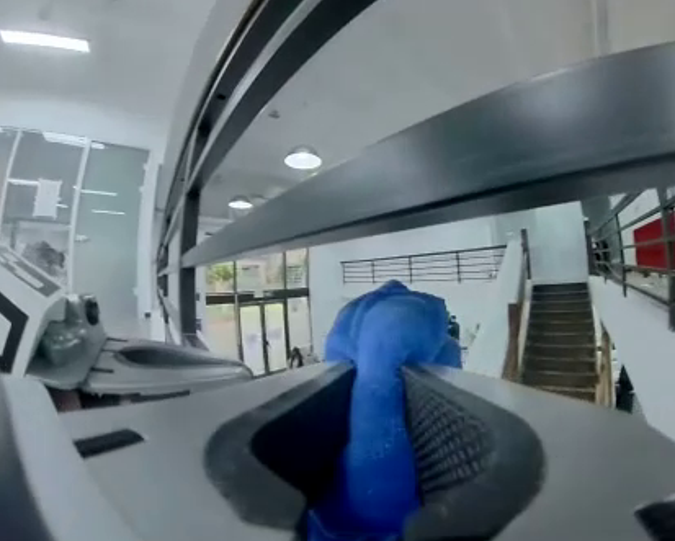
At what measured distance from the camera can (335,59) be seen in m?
2.917

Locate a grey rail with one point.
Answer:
[587,131]

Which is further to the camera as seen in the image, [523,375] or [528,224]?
[528,224]

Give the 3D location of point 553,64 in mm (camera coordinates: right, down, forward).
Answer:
(3332, -3228, 2200)

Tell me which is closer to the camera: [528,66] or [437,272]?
[528,66]

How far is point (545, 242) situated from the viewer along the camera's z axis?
555.1 cm

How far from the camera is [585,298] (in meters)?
3.371

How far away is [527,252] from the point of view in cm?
460.7

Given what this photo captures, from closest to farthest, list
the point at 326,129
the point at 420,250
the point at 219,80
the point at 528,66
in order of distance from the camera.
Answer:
the point at 219,80 < the point at 528,66 < the point at 326,129 < the point at 420,250

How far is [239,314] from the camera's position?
7535mm

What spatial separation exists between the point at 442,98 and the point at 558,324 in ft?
15.570

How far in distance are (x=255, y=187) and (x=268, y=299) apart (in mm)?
3576

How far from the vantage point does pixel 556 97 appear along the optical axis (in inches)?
4.23

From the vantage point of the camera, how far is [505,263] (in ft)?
11.864

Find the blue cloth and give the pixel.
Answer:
(381, 393)

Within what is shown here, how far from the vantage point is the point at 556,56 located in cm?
203.0

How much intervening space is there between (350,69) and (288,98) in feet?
4.252

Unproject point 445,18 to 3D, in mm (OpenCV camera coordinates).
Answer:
(1265, -3184, 2005)

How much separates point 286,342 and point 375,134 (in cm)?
691.8
